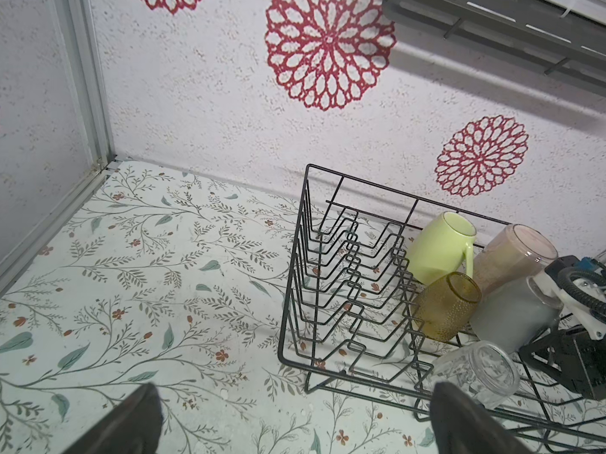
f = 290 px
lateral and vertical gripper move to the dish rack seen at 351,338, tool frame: Right by 0.08 metres and down by 0.22 metres
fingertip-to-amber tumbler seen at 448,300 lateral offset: Right by 0.21 metres
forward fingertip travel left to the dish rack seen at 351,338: 0.24 metres
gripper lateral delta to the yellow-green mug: Right by 0.23 metres
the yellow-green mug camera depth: 0.46 metres
